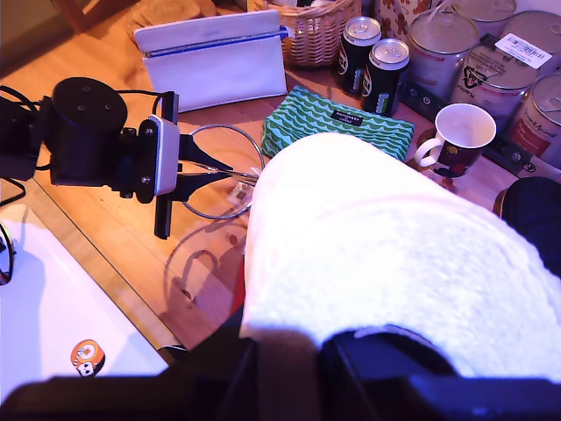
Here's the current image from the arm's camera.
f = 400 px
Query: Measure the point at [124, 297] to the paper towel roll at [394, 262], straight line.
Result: 52.1 centimeters
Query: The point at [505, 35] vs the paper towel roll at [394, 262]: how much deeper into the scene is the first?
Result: 50.6 centimeters
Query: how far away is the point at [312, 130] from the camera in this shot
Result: 64.9 centimeters
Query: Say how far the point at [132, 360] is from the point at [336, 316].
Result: 46.7 centimeters
